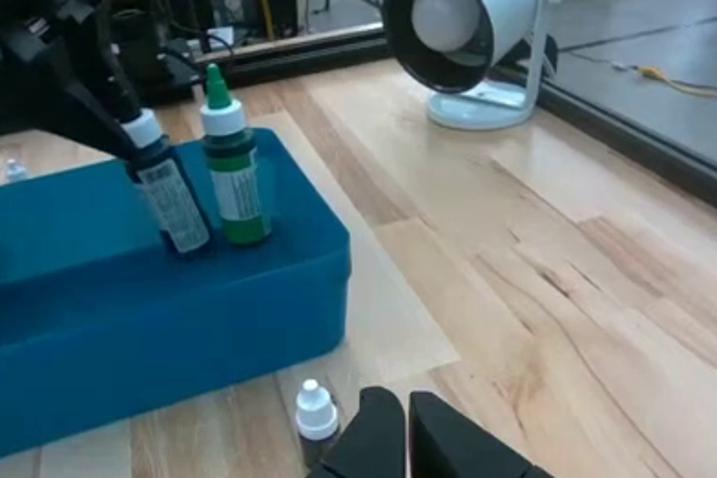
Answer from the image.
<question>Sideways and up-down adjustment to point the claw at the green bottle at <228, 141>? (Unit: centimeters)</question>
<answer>left: 8.6 cm; up: 2.3 cm</answer>
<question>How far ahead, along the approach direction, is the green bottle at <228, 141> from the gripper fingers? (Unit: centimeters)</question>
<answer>about 29.4 cm</answer>
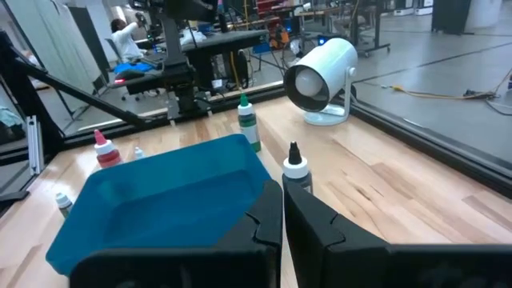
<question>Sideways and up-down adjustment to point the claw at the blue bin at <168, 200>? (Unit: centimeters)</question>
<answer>left: 15.7 cm; down: 18.1 cm</answer>
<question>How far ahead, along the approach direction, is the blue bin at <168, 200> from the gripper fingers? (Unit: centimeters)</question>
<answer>about 27.4 cm</answer>
